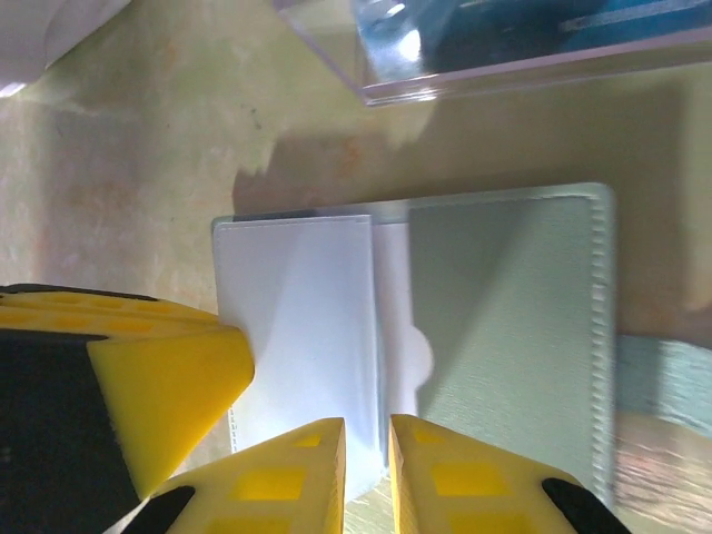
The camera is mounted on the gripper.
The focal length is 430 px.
**Question:** Depth estimate for the surface at column 620, row 31, please.
**Answer:** 10.1 cm

**Question:** I need the actual distance from the surface at column 111, row 51 to the surface at column 50, row 295, not the on-screen one.
**Answer:** 18.0 cm

**Question:** Who's closer to the camera, the surface at column 50, row 295 or the surface at column 16, row 365?
**Answer:** the surface at column 16, row 365

**Question:** Does the camera see the surface at column 464, row 135 from a shorter distance than the surface at column 115, row 130?
**Answer:** yes

**Question:** What is the distance between the camera and the surface at column 111, row 51?
**Answer:** 24.1 cm

**Question:** Is the surface at column 106, row 267 less than 16 cm away from where the picture was taken?
**Answer:** no

**Question:** Can you measure the surface at column 16, row 365 to the surface at column 106, row 267?
**Answer:** 22.0 cm

